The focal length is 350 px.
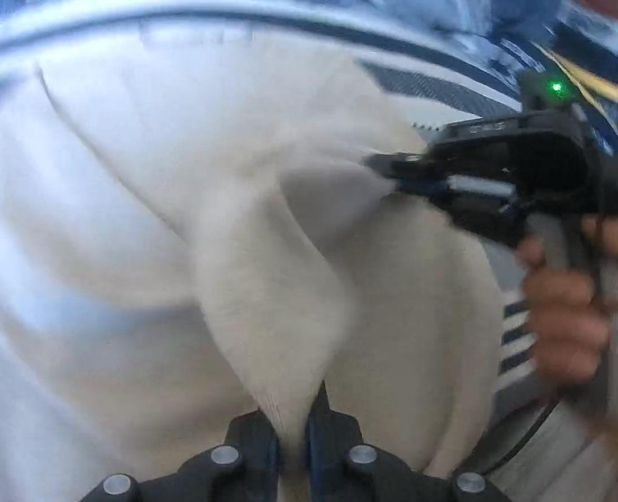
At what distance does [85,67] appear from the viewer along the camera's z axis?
1.027 ft

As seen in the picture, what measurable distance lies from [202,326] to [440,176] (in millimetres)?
171

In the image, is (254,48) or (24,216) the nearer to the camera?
(24,216)

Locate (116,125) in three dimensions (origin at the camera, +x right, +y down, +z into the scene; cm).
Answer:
(-17.1, -11.9, 26.9)

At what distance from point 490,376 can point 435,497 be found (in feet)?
0.67

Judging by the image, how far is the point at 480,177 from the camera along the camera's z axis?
18.6cm

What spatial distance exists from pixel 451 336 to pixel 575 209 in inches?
5.07

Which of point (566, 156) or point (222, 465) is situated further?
point (566, 156)

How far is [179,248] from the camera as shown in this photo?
218 mm

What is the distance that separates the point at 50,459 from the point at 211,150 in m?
0.26

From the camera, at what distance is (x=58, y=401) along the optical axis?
151mm

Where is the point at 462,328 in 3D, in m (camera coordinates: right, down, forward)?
(0.116, 0.055, 0.242)

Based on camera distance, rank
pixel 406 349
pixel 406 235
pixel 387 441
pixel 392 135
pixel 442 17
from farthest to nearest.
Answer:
pixel 442 17
pixel 392 135
pixel 406 235
pixel 406 349
pixel 387 441

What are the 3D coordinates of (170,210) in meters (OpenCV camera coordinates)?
(-0.097, -0.031, 0.235)

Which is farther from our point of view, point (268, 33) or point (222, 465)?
point (268, 33)

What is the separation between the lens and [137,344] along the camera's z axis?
0.595ft

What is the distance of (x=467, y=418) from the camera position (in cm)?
20.3

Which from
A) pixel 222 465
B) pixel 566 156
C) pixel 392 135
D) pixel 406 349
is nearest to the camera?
pixel 222 465

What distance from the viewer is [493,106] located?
1.930 feet

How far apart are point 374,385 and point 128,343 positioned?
149 mm

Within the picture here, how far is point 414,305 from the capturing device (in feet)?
0.78

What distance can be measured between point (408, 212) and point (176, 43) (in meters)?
0.36

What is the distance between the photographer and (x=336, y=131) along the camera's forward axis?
1.090 feet
